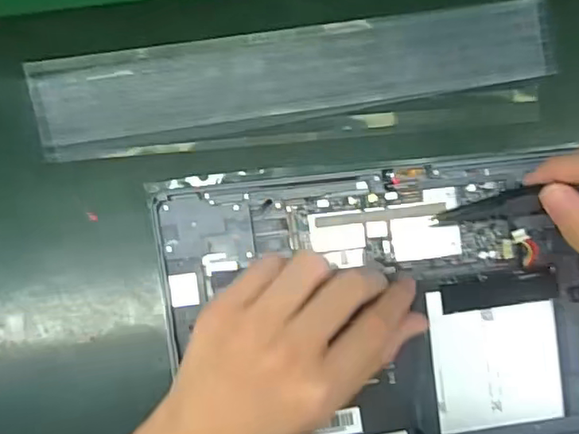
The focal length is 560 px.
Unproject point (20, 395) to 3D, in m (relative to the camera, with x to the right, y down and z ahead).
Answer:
(-0.165, 0.114, 0.375)

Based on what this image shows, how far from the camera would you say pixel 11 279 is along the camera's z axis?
0.386m

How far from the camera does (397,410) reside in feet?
0.988

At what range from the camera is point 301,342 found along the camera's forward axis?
0.235 meters

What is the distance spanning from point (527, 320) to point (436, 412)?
0.247 feet

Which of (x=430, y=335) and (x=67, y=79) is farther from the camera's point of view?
(x=67, y=79)

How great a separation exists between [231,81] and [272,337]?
0.666 ft

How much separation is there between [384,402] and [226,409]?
10.2 centimetres

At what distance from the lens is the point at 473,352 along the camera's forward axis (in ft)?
0.985

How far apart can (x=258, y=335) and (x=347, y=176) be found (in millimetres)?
116

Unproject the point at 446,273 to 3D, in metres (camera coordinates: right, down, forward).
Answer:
(0.090, 0.032, 0.306)

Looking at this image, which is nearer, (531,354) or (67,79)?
(531,354)

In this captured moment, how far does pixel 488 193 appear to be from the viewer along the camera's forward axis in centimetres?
30.7

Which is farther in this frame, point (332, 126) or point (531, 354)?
point (332, 126)

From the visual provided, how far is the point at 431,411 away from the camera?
0.299 meters

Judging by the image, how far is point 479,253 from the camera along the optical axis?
30.6cm

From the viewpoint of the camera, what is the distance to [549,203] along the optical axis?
0.863 ft

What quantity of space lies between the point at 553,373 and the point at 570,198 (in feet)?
0.354

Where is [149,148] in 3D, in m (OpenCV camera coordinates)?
(-0.084, -0.040, 0.389)

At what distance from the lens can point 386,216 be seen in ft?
1.026

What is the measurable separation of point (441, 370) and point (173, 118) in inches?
9.03
